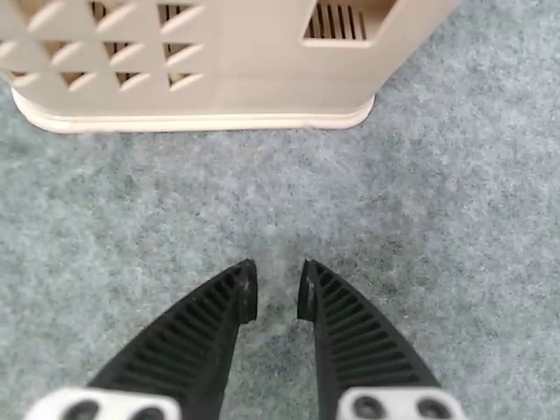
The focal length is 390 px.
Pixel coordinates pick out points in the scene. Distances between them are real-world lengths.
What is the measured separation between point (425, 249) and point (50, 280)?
0.463 ft

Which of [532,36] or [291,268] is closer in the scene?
[291,268]

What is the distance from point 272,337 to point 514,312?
4.09 inches

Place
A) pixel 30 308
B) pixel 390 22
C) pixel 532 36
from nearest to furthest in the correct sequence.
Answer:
pixel 390 22
pixel 30 308
pixel 532 36

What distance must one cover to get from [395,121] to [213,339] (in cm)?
12.6

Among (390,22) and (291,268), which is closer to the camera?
(390,22)

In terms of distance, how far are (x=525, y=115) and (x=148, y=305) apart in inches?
7.51

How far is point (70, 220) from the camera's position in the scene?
139 millimetres

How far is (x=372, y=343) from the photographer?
0.096 meters

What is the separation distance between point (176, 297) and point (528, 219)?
0.511 feet

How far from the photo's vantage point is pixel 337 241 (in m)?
0.157

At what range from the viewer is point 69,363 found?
13.0cm

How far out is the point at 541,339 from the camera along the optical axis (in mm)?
167

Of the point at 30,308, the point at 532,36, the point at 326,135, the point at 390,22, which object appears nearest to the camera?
the point at 390,22

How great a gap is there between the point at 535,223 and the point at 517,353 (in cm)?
5.9

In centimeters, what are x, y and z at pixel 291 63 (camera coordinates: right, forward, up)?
(0.1, 12.2, 4.5)

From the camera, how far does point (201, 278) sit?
14.4cm

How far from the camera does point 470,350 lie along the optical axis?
16.0cm

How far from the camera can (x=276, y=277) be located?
0.149m

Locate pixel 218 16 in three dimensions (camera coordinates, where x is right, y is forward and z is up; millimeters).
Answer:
(-17, 98, 48)

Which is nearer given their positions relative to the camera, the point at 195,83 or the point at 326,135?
the point at 195,83

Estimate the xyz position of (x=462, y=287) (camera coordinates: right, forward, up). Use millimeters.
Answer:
(72, 165, -32)

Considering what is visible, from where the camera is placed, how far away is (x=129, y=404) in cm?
7.1
